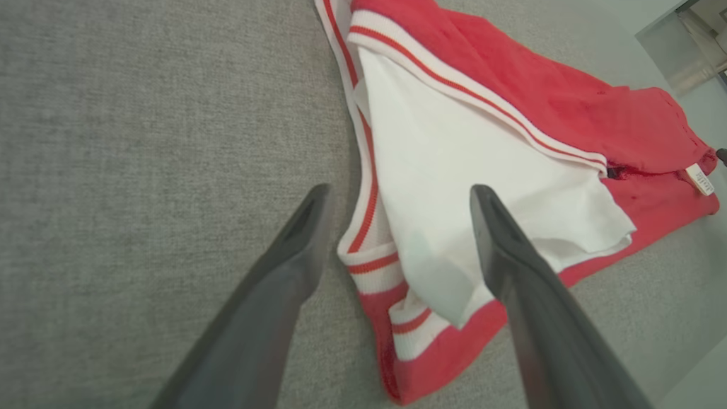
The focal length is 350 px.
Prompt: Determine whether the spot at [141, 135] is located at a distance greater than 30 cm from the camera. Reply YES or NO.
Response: NO

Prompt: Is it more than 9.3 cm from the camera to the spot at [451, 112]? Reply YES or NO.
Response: YES

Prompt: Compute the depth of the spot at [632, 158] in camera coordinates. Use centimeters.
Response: 24.8

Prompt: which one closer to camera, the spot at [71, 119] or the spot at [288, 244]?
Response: spot at [288, 244]

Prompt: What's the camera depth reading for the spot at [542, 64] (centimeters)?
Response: 23.3

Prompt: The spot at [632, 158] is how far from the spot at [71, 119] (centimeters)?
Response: 33.0

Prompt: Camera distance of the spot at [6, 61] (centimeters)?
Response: 10.7

